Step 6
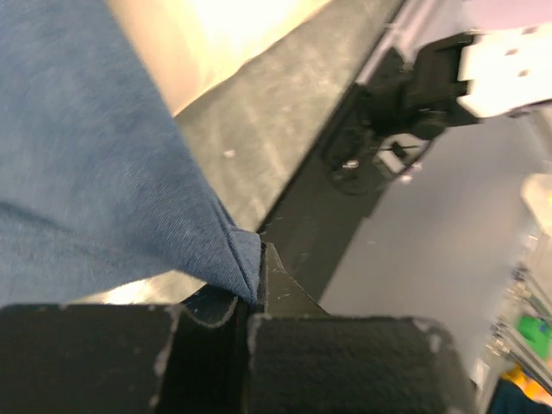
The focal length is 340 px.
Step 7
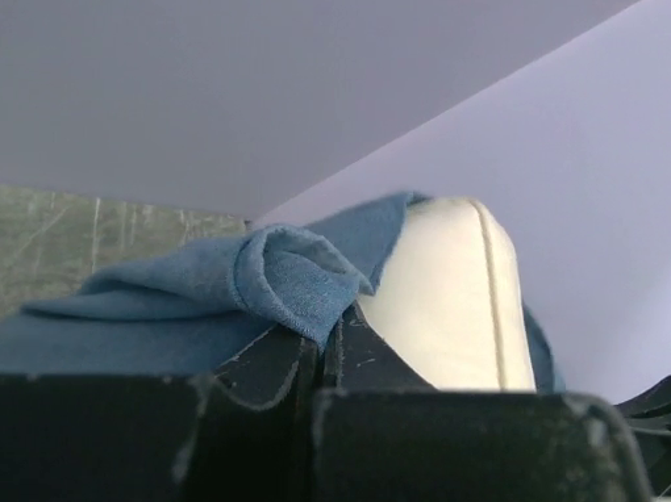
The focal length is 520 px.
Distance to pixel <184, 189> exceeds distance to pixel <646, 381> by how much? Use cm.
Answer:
15.2
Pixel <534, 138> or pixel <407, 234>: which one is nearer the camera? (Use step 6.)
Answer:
pixel <407, 234>
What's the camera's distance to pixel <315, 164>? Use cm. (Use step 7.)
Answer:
92.3
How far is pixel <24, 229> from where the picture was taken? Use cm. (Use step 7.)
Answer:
67.3
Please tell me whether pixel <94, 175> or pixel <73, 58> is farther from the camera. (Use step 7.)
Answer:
pixel <94, 175>
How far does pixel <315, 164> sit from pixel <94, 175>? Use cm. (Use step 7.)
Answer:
36.3
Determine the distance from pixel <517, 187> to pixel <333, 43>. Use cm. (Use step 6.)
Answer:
48.5
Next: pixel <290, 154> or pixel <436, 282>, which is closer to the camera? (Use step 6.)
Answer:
pixel <290, 154>
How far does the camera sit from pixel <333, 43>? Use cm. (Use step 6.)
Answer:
42.1
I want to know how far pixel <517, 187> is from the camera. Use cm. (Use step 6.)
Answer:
64.7
